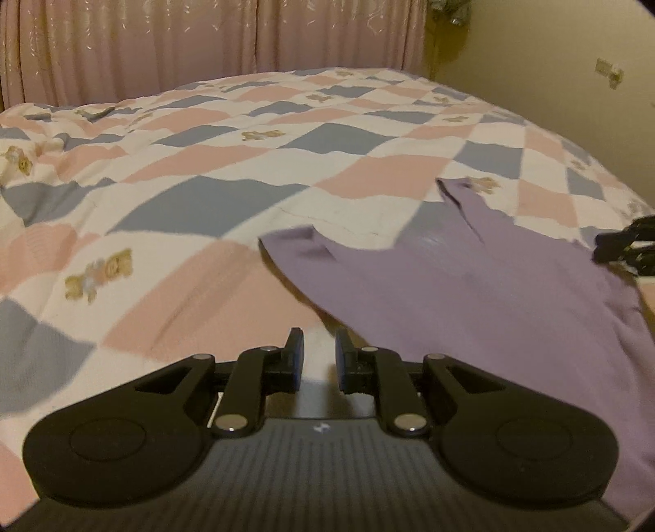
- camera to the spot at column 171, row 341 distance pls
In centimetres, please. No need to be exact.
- I'd say 19cm.
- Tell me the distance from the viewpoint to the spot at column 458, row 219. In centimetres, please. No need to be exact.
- Estimated at 33cm.
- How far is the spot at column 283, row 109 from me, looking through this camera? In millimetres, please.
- I'd estimate 648mm.
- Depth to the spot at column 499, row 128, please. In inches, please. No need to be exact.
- It's 22in away.
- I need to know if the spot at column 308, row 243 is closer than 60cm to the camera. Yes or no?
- yes
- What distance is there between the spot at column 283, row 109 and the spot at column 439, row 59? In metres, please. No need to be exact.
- Around 1.93m.
